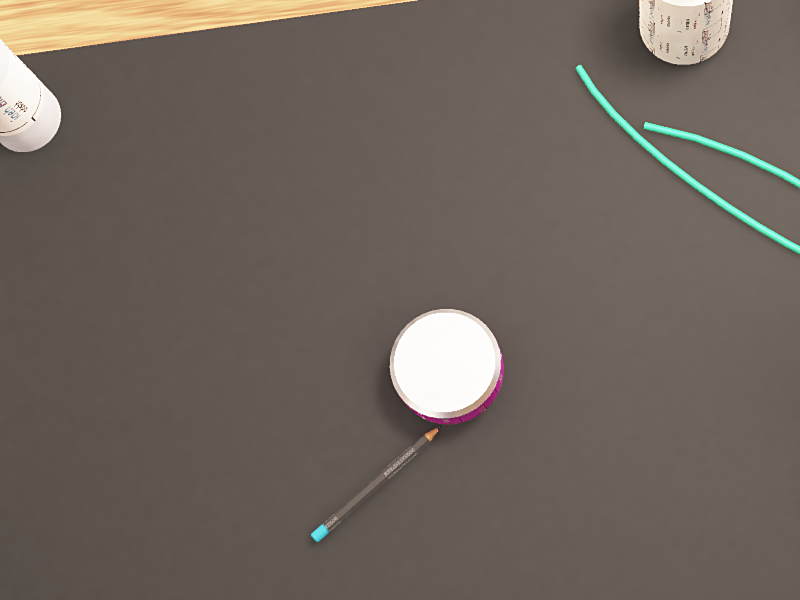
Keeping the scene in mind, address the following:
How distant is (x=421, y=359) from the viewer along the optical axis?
1218 millimetres

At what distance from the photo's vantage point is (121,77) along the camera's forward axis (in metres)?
1.35

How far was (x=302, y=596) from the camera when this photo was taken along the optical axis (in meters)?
1.22

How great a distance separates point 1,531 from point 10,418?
3.56 inches

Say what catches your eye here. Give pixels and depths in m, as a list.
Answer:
- pencil (373, 485): 1.227 m

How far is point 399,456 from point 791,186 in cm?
36.9

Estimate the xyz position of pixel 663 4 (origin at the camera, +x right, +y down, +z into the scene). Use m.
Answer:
(0.194, -0.217, 1.181)

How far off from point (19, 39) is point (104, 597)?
1.36 m

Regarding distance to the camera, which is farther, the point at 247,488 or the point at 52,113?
the point at 52,113

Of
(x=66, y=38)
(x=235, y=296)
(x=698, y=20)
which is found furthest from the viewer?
(x=66, y=38)

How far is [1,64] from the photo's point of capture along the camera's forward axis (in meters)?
1.23

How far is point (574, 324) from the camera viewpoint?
124.3 cm

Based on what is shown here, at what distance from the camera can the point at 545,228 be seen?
1.27m

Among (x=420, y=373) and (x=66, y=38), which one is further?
(x=66, y=38)

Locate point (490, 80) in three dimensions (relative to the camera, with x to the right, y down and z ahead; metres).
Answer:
(0.073, -0.178, 1.304)

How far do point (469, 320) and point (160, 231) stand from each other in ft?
0.90

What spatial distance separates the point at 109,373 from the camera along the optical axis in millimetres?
1289

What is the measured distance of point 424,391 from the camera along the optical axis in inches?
47.71
